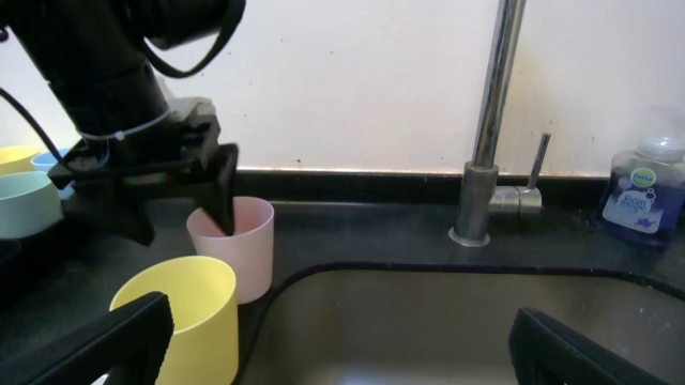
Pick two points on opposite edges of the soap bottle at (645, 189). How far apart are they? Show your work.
Actual span ≈ 12.6 cm
Edge pixels: (632, 239), (660, 137)
Span in pixels = √((660 − 632)² + (239 − 137)²) = 106 px
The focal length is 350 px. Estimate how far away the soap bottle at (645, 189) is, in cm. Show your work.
Depth = focal length × actual span / span in pixels = 350 × 12.6 / 106 = 41.6 cm
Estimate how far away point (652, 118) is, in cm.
47.0
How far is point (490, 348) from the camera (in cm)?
30.9
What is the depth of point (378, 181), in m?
0.502
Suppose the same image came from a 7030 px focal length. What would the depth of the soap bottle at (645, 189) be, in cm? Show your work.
Depth = focal length × actual span / span in pixels = 7030 × 12.6 / 106 = 835.6 cm
